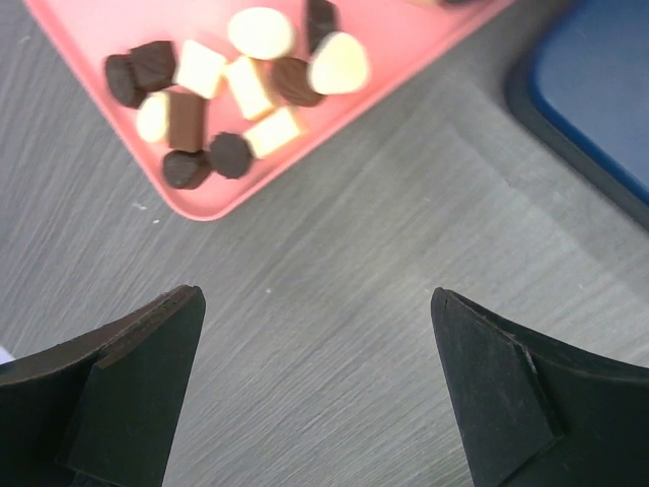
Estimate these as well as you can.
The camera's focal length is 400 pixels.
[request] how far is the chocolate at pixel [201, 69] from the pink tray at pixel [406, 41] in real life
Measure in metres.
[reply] Somewhere around 0.122 metres.
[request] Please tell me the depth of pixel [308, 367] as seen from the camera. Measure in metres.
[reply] 0.304 metres, roughly.
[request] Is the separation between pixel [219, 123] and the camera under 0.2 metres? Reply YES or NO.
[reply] NO
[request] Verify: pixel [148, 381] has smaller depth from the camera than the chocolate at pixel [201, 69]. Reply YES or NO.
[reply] YES
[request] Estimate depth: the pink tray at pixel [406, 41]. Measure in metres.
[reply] I'd estimate 0.219 metres.
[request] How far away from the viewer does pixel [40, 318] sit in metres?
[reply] About 0.371 metres.
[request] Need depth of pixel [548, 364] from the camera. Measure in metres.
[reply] The camera is 0.076 metres from pixel [548, 364].
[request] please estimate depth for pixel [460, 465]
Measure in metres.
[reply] It's 0.292 metres away.
